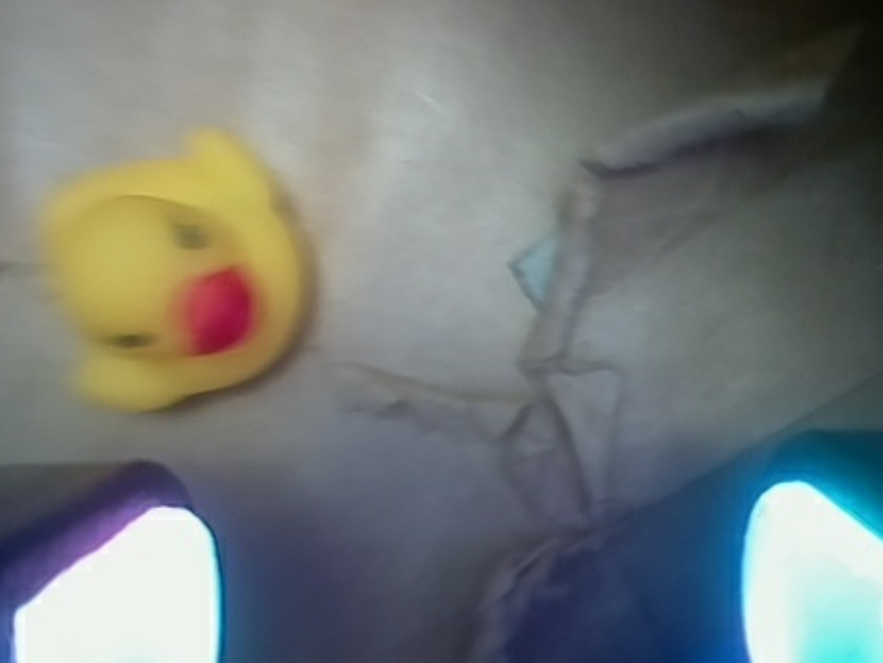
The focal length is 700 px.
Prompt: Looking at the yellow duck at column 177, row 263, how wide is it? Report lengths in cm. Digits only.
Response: 2.6

